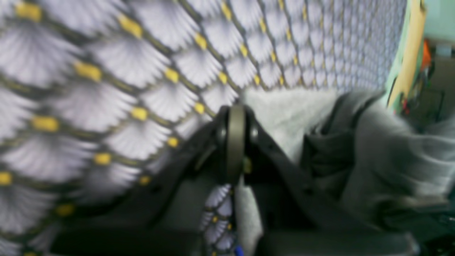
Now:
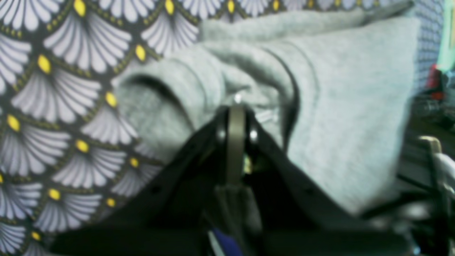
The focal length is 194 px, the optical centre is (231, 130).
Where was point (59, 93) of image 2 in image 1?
[142, 134]
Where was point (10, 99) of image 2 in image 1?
[108, 137]
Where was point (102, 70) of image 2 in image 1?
[174, 117]
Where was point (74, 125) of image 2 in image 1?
[144, 161]
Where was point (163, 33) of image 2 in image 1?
[217, 93]
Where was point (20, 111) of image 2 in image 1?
[111, 147]
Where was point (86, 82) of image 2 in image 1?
[162, 126]
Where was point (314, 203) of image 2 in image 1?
on the gripper
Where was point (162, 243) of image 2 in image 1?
on the gripper
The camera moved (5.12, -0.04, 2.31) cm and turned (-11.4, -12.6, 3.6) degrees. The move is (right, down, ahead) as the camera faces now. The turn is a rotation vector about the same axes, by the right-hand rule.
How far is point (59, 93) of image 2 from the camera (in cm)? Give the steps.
Same point in image 1: (142, 134)
Lens distortion: small
Corrected for the turn = (142, 134) rotated by (11.4, 12.6, -3.6) degrees = (188, 100)
Disparity in x = 188 − 59 = 129 px
Pixels from centre = 188 − 231 = -43 px
Depth = (focal length × move right − pixels from centre × move ahead) ÷ disparity = (194 × 5.12 − (-43) × 2.31) ÷ 129 = (993.28 − (-99.33)) ÷ 129 = 1092.61 ÷ 129 = 8.5 cm
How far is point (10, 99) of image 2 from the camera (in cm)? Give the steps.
Same point in image 1: (108, 137)
Lens distortion: too large to triangulate
Estimated depth ≈ 7.5 cm
